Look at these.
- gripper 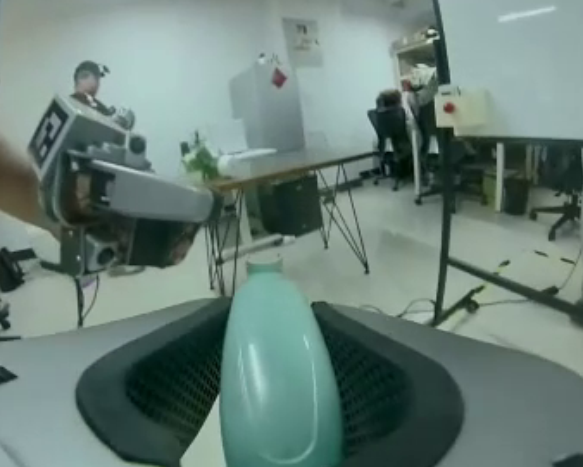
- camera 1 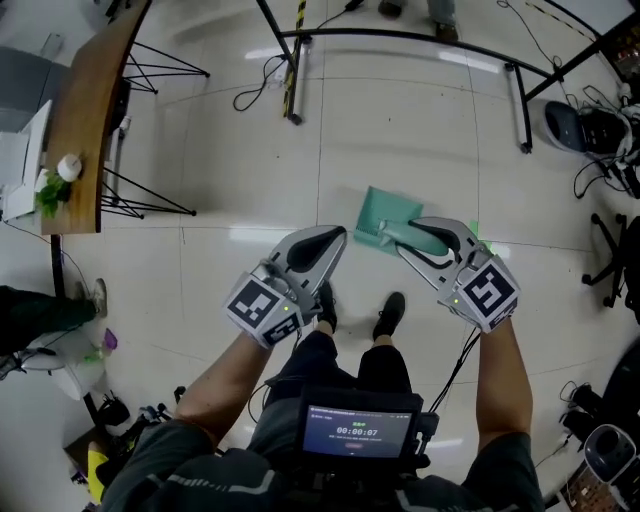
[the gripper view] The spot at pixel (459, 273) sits 1.73 metres from the camera.
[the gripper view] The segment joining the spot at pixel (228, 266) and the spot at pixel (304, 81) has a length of 2.71 metres.
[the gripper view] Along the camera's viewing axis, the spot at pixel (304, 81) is 3.26 metres out.
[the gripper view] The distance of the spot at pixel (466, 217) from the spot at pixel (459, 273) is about 1.04 metres.
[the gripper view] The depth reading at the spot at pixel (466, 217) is 2.46 metres.
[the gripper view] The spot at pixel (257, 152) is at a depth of 2.29 metres.
